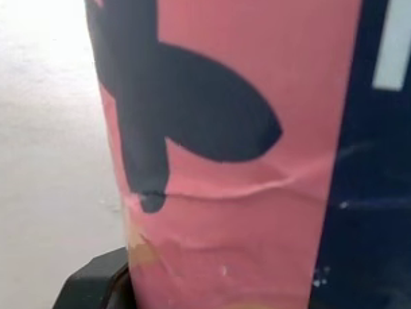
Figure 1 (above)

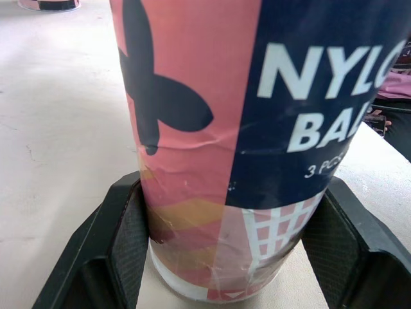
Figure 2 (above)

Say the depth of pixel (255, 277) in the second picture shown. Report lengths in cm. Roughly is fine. 8
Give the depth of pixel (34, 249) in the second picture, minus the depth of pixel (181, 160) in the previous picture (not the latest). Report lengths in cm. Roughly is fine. 4
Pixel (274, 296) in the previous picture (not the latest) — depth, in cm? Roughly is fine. 6
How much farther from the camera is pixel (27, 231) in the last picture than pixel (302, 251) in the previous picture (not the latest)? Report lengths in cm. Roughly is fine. 5
